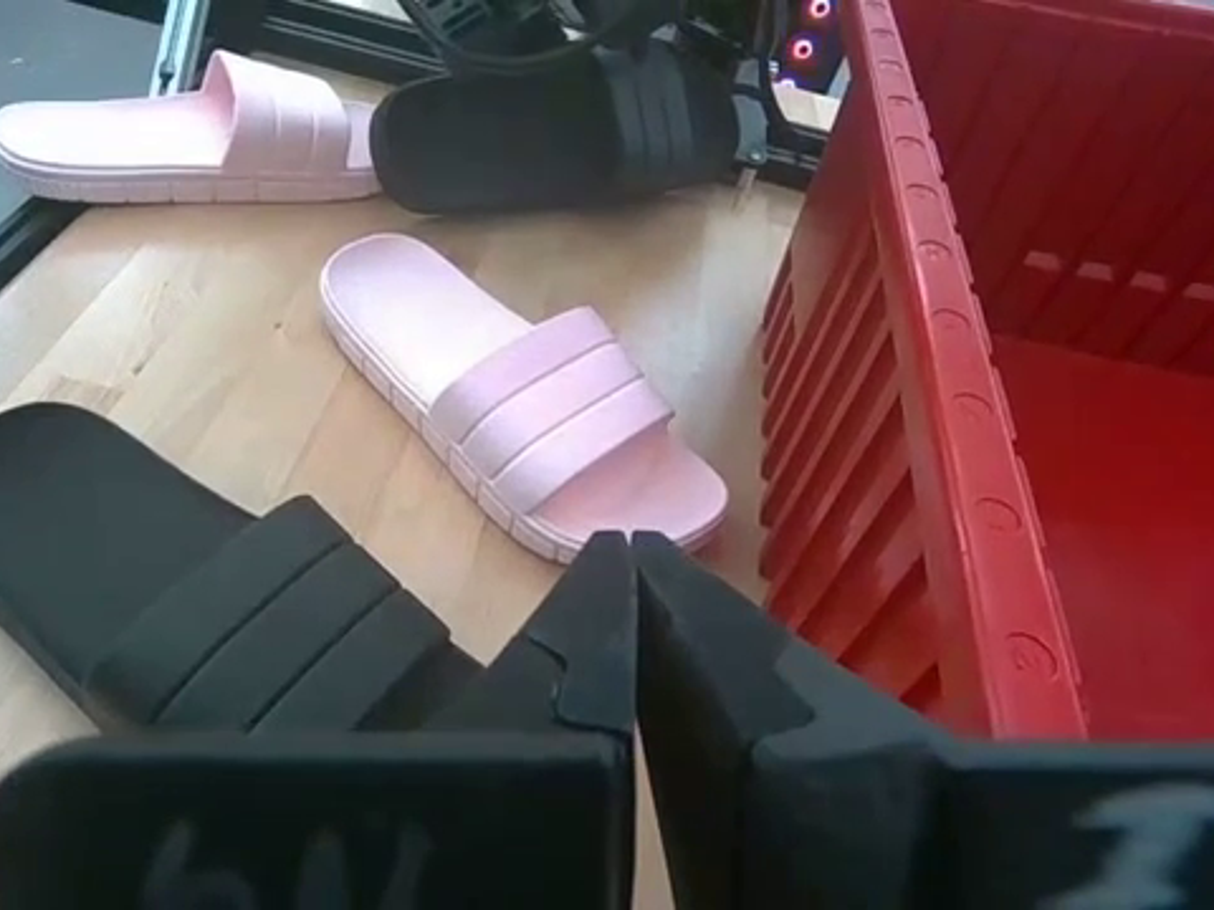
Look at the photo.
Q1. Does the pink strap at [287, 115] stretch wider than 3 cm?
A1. Yes

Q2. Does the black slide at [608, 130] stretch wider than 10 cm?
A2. No

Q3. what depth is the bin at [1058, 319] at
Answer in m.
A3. Roughly 0.525 m

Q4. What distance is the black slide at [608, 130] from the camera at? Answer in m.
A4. Roughly 0.532 m

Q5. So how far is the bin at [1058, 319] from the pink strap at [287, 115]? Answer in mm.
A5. Roughly 503 mm

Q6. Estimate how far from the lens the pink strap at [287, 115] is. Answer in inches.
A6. Roughly 19.7 in

